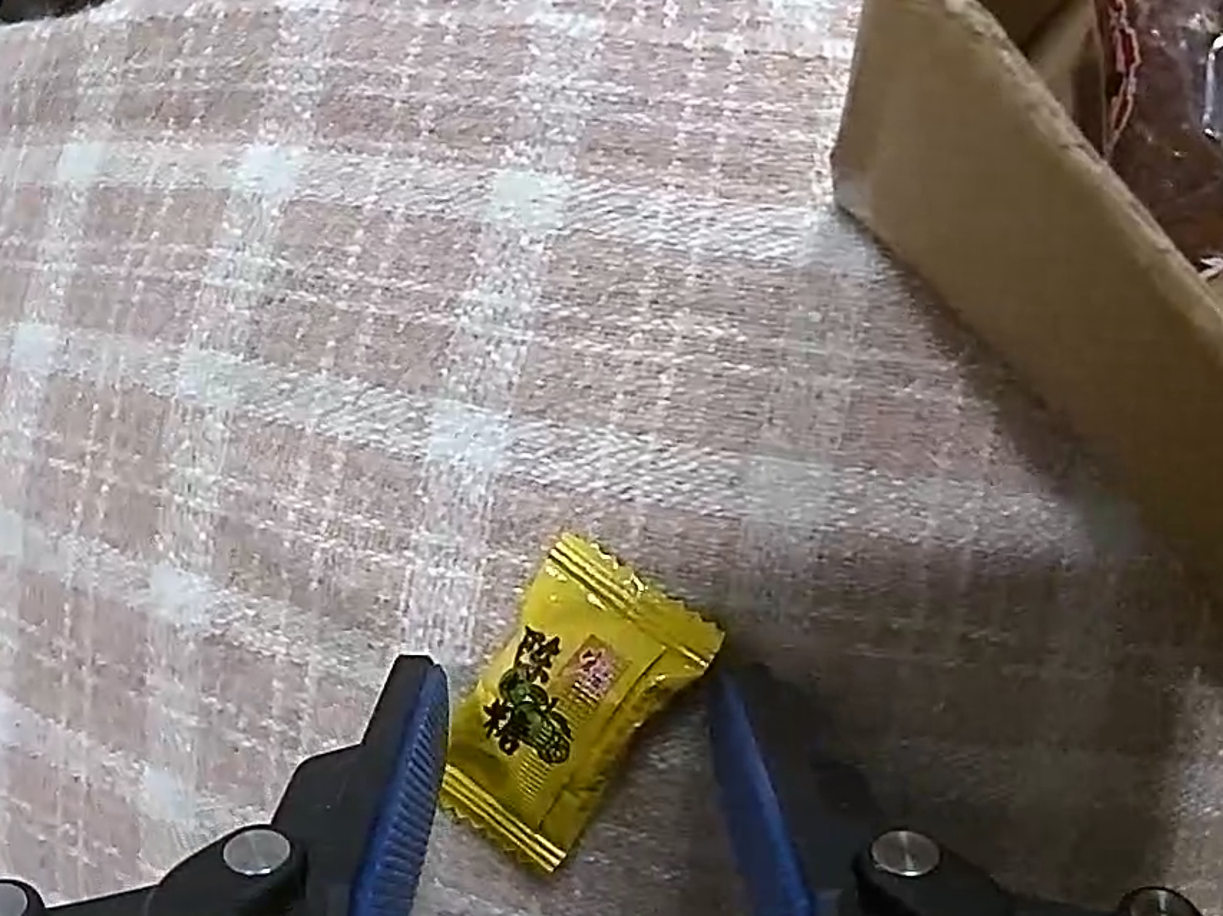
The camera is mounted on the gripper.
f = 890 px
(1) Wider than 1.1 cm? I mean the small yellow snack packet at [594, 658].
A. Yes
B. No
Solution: A. Yes
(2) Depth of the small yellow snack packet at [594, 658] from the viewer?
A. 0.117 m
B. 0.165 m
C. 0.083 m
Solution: A. 0.117 m
